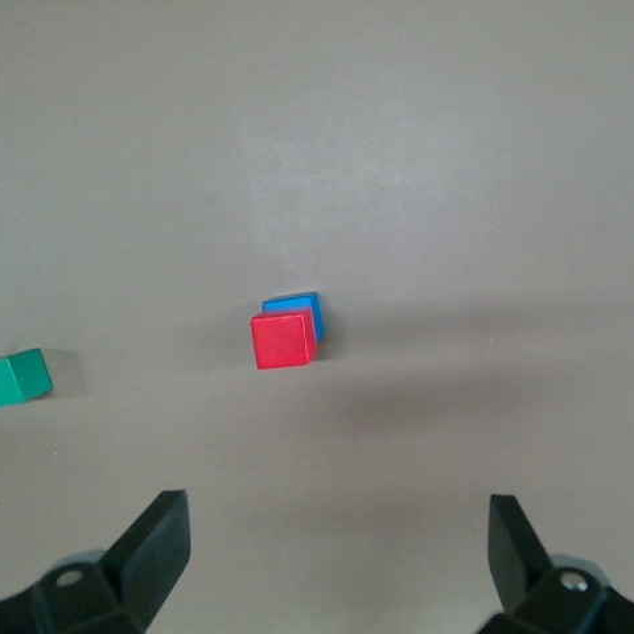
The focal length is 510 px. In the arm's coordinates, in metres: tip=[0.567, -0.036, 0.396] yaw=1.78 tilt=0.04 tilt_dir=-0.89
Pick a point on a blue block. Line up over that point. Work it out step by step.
Blue block: pixel (304, 300)
Going straight down, the gripper lands at: (375, 325)
Gap right in the picture ~ -0.070 m
Gap up in the picture ~ 0.032 m
Picture right, in the arm's axes = (cos(yaw), sin(yaw)) = (cos(1.78), sin(1.78)) = (-0.208, 0.978)
Picture up, in the arm's axes = (-sin(yaw), cos(yaw)) = (-0.978, -0.208)
Move = gap right * picture right + gap up * picture up = -0.070 * (-0.208, 0.978) + 0.032 * (-0.978, -0.208) = (-0.017, -0.075) m
Target = tip + move = (0.567, -0.036) + (-0.017, -0.075) = (0.550, -0.111) m
Length of the move = sqrt((-0.017)**2 + (-0.075)**2) = 0.077 m
Lined up before moving (within 0.02 m)? 0.077 >= 0.02, so no
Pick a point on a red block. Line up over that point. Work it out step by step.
Red block: pixel (284, 333)
Going straight down, the gripper lands at: (375, 325)
Gap right in the picture ~ -0.080 m
Gap up in the picture ~ 0.008 m
Picture right, in the arm's axes = (cos(yaw), sin(yaw)) = (cos(1.78), sin(1.78)) = (-0.208, 0.978)
Picture up, in the arm's axes = (-sin(yaw), cos(yaw)) = (-0.978, -0.208)
Move = gap right * picture right + gap up * picture up = -0.080 * (-0.208, 0.978) + 0.008 * (-0.978, -0.208) = (0.009, -0.080) m
Target = tip + move = (0.567, -0.036) + (0.009, -0.080) = (0.576, -0.116) m
Length of the move = sqrt(0.009**2 + (-0.080)**2) = 0.081 m
Lined up before moving (within 0.02 m)? 0.081 >= 0.02, so no
